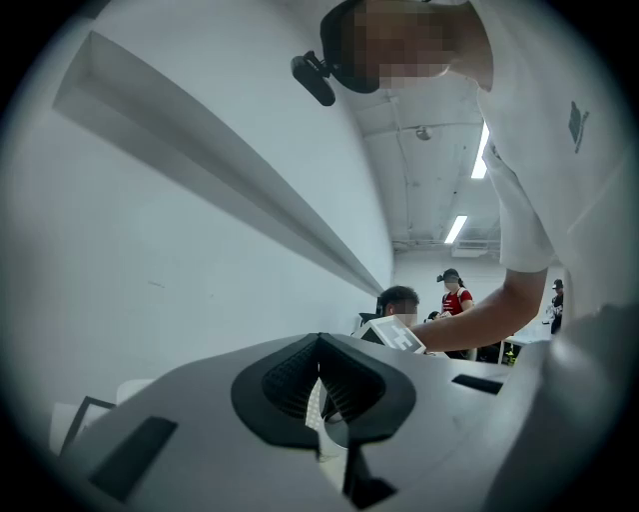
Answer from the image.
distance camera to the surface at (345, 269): 1410 mm
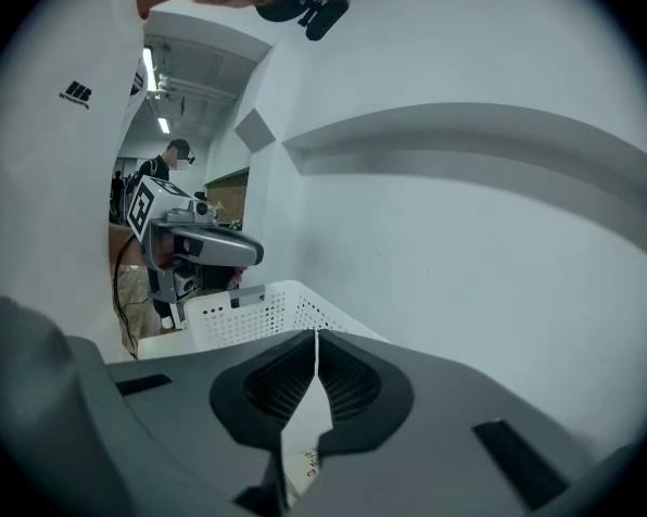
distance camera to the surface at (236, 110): 1597 mm
